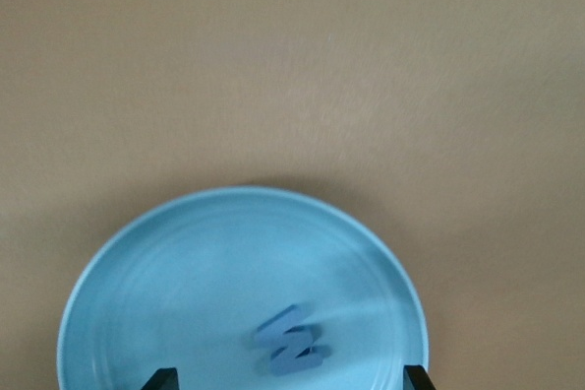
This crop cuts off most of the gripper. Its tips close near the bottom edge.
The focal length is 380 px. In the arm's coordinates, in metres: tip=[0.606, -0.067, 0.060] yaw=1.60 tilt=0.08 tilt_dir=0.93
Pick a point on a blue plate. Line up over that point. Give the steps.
Blue plate: pixel (178, 292)
Going straight down, the gripper lands at: (290, 322)
Offset right in the picture ≈ -0.061 m
Offset up in the picture ≈ 0.019 m
Picture right, in the arm's axes = (cos(yaw), sin(yaw)) = (cos(1.60), sin(1.60)) = (-0.029, 1.000)
Picture up, in the arm's axes = (-sin(yaw), cos(yaw)) = (-1.000, -0.029)
Move = offset right · picture right + offset up · picture up = -0.061 · (-0.029, 1.000) + 0.019 · (-1.000, -0.029) = (-0.017, -0.062) m
Goal = tip + move = (0.606, -0.067) + (-0.017, -0.062) = (0.589, -0.129) m
Length of the move = √((-0.017)² + (-0.062)²) = 0.064 m
Lined up before the move (within 0.02 m)? 0.064 ≥ 0.02, so no
